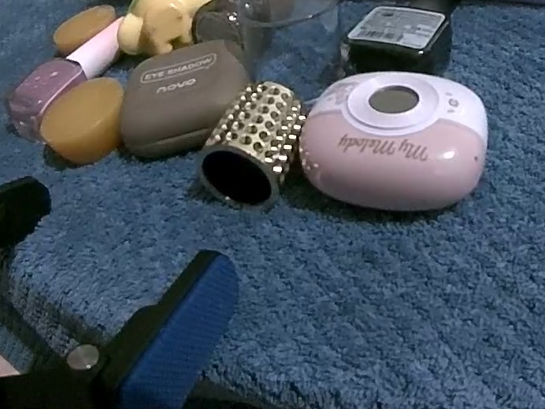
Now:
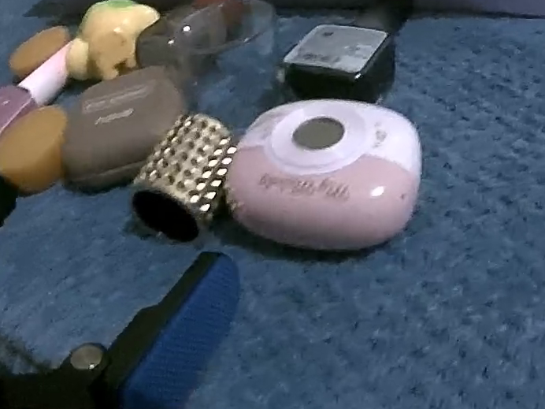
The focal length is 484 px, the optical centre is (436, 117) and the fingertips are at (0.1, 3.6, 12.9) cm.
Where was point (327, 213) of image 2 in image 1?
[404, 172]
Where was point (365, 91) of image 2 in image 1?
[427, 68]
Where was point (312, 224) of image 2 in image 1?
[389, 183]
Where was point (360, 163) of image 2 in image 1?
[436, 127]
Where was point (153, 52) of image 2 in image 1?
[212, 27]
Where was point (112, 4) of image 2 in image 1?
out of view
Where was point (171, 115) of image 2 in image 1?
[235, 86]
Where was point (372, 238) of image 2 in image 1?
[447, 197]
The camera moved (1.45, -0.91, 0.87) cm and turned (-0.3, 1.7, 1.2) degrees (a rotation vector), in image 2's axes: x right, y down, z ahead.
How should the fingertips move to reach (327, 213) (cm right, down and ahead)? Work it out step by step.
Match in image 1: (404, 172)
Lens distortion: small
With the camera's turn undone = (404, 172) rotated by (0.3, -1.7, -1.2) degrees = (391, 170)
Disparity in x = 391 - 327 = 64 px
Pixels from centre = 391 - 436 = -45 px
Depth = (focal length * move right - pixels from centre * move ahead) / disparity = (484 * 1.45 - (-45) * 0.87) / 64 = (701.8 - (-39.15)) / 64 = 740.95 / 64 = 11.6 cm
Right of the camera = (x - centre x) * depth / focal length = (327 - 436) * 11.6 / 484 = -2.6 cm
Down from the camera = (y - centre y) * depth / focal length = (213 - 117) * 11.6 / 484 = 2.3 cm
Offset = (right, down, depth) - fingertips = (-2.6, 2.3, 11.6) - (0.1, 3.6, 12.9) = (-2.7, -1.3, -1.3) cm
Between the fingers? maybe
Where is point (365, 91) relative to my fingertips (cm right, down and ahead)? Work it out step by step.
Match in image 1: (427, 68)
Lens distortion: small
With the camera's turn undone = (427, 68) rotated by (0.3, -1.7, -1.2) degrees = (412, 66)
Disparity in x = 412 - 365 = 47 px
Pixels from centre = 412 - 436 = -24 px
Depth = (focal length * move right - pixels from centre * move ahead) / disparity = (484 * 1.45 - (-24) * 0.87) / 47 = (701.8 - (-20.88)) / 47 = 722.68 / 47 = 15.4 cm
Right of the camera = (x - centre x) * depth / focal length = (365 - 436) * 15.4 / 484 = -2.3 cm
Down from the camera = (y - centre y) * depth / focal length = (91 - 117) * 15.4 / 484 = -0.8 cm
Offset = (right, down, depth) - fingertips = (-2.3, -0.8, 15.4) - (0.1, 3.6, 12.9) = (-2.4, -4.4, 2.5) cm
Between the fingers? no
